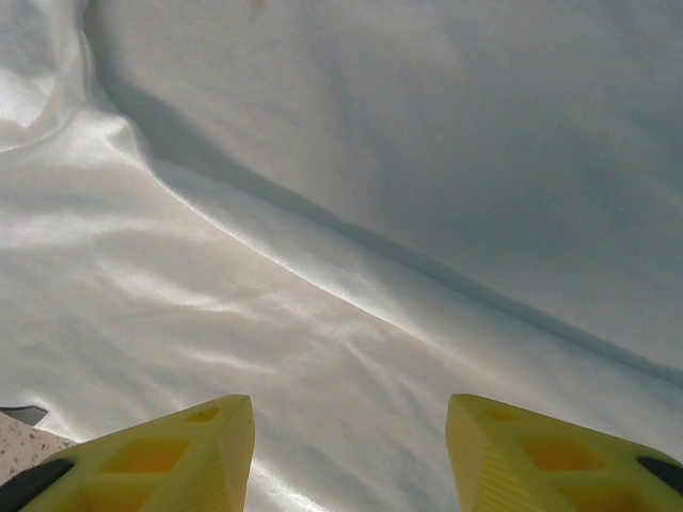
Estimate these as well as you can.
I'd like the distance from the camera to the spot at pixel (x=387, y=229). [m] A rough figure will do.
I'd say 0.16 metres.

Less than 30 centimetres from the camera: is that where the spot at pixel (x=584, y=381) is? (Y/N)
Y.

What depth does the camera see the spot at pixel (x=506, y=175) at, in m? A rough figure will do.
Depth: 0.15 metres.

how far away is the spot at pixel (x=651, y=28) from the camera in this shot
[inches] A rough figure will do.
That's 6 inches.

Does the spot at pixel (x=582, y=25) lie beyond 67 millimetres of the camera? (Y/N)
Y.

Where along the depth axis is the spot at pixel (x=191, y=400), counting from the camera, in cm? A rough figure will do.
It's 17 centimetres away.

